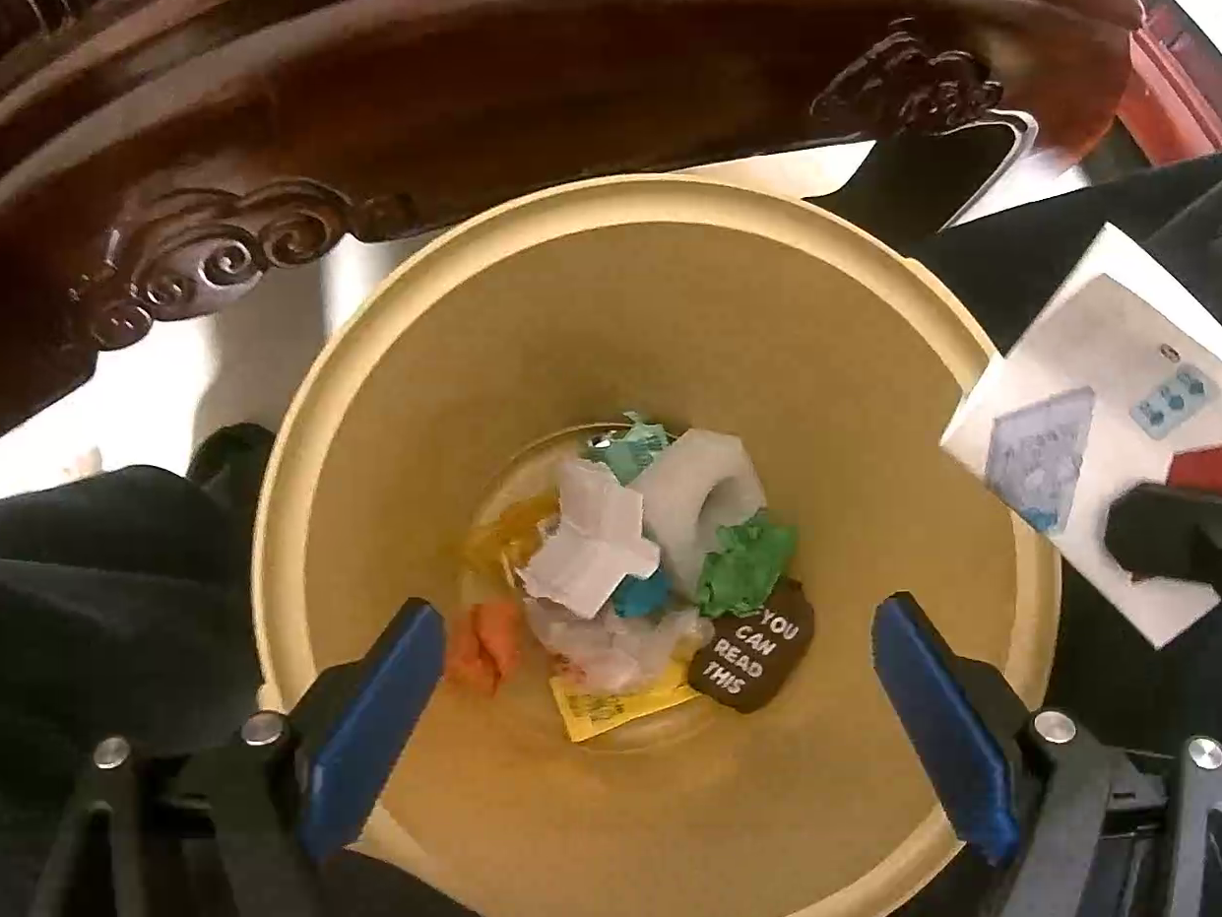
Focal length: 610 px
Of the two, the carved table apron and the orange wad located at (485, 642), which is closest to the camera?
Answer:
The carved table apron
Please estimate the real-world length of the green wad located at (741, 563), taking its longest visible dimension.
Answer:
Approx. 7.3 cm
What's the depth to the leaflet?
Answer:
Approx. 8.6 cm
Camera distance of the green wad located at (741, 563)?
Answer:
Approx. 37.9 cm
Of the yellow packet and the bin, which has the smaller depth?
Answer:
The bin
